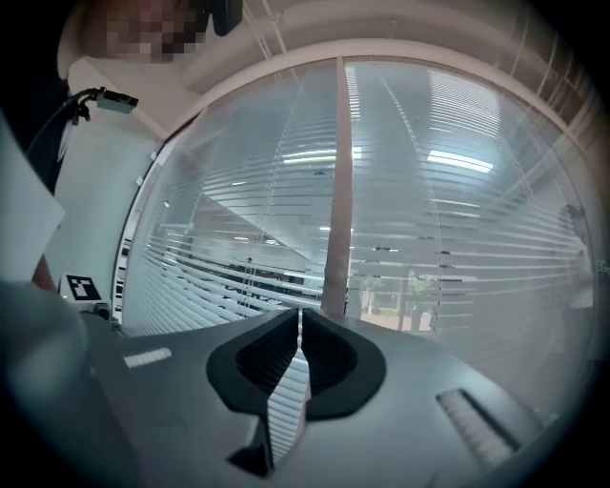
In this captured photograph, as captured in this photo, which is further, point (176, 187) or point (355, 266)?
point (176, 187)

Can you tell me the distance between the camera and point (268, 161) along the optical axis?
0.339 meters

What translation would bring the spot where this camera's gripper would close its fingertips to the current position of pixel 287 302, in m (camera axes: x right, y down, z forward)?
(-0.022, 0.053, 0.127)

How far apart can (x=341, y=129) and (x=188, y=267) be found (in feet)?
1.745

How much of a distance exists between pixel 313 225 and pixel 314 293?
114 mm

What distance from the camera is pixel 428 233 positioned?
0.593 feet

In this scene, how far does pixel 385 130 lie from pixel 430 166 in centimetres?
13.0

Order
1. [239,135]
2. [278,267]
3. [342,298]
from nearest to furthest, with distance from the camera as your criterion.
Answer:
[342,298] → [278,267] → [239,135]

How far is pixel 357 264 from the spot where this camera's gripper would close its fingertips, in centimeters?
13.1

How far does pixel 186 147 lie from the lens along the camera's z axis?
0.612m

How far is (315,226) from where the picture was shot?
24.7 centimetres

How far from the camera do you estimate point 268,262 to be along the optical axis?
266 mm

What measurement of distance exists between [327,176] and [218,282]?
0.326 m

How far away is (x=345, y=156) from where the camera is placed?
247mm

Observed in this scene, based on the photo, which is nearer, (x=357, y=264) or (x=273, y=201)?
(x=357, y=264)

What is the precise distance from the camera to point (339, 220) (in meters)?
0.217

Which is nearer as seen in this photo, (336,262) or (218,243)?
(336,262)

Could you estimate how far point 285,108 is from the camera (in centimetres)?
40.4

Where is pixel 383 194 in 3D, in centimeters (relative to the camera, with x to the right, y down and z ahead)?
(13.2, -7.6, 21.6)

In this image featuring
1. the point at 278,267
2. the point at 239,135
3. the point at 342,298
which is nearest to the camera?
the point at 342,298

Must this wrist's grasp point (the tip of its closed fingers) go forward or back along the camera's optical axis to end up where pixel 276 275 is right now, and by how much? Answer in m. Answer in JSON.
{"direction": "forward", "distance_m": 0.147}

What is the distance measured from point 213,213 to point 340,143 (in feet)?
1.168

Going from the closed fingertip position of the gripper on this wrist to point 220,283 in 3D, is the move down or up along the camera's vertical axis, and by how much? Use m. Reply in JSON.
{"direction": "down", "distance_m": 0.044}

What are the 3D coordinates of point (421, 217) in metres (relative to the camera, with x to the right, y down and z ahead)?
(0.185, -0.036, 0.188)

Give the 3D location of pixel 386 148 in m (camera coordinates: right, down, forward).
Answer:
(0.165, -0.185, 0.237)

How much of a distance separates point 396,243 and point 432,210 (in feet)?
0.281

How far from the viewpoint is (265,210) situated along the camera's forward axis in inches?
11.75
